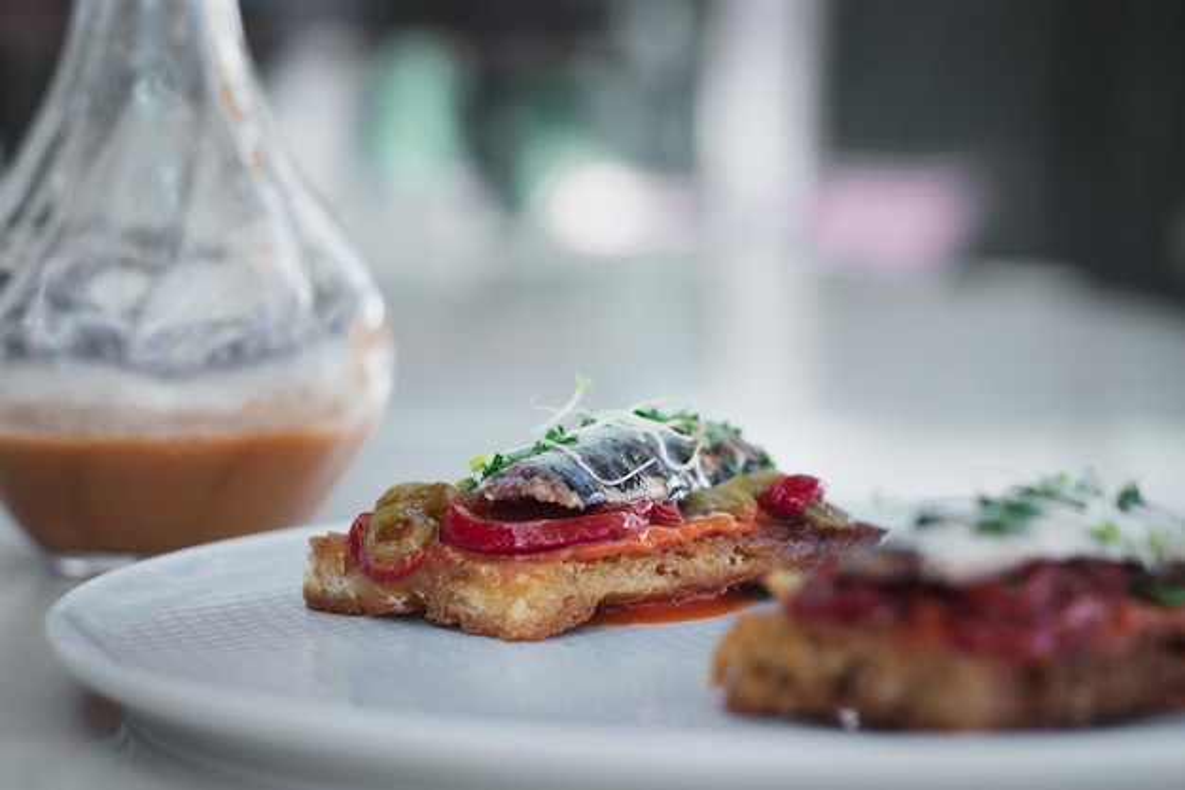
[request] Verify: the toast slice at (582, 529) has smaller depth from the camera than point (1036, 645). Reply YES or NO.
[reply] NO
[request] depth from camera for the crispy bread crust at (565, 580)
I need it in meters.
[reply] The depth is 0.479 meters.
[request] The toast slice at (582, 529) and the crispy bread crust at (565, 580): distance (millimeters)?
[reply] It comes to 15 millimeters.
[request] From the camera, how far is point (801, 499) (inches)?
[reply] Estimated at 20.8 inches.
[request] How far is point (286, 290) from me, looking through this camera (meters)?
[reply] I'd say 0.568 meters.
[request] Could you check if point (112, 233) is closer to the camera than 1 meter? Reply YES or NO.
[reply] YES
